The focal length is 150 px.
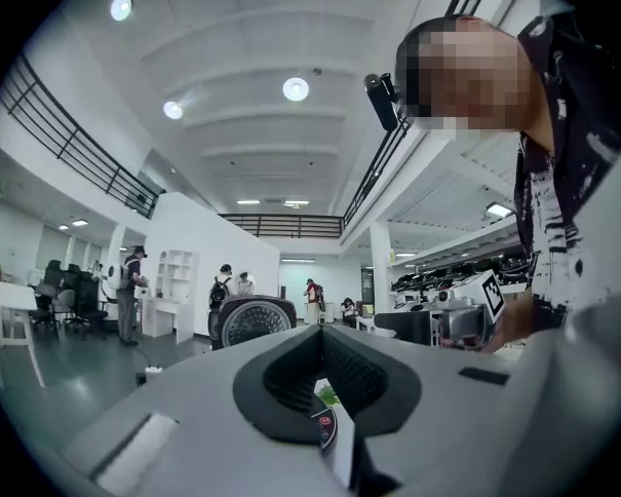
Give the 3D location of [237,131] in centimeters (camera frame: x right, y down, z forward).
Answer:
(-253.8, -400.2, 435.9)

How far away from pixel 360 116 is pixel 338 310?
6.307 m

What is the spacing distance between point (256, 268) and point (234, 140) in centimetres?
485.1

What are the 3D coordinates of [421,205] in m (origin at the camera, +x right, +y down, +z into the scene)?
(1.946, -0.758, 2.324)

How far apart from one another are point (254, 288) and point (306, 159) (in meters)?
5.189

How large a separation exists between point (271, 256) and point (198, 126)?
5288 mm

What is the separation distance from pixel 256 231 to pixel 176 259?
2625 mm

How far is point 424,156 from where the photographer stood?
120.9 centimetres

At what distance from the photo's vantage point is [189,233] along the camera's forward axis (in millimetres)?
3220

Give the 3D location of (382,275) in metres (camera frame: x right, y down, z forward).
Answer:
(1.128, 0.430, 2.282)

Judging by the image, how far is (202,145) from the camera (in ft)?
15.131

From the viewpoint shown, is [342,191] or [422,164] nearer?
[422,164]

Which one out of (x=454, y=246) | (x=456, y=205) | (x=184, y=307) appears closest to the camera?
(x=454, y=246)

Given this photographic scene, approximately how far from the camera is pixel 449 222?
9.389 ft

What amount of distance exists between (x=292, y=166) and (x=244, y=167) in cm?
203.9

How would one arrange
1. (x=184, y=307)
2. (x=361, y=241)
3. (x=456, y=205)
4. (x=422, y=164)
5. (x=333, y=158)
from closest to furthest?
(x=422, y=164) → (x=456, y=205) → (x=184, y=307) → (x=361, y=241) → (x=333, y=158)

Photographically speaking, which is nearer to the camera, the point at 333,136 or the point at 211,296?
the point at 211,296

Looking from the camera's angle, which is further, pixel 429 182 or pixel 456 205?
pixel 456 205

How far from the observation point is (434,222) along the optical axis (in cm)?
292.7

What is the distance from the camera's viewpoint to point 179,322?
2340mm

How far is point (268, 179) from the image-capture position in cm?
671.3

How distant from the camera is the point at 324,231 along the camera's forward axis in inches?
204.66

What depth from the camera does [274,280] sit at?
3150mm
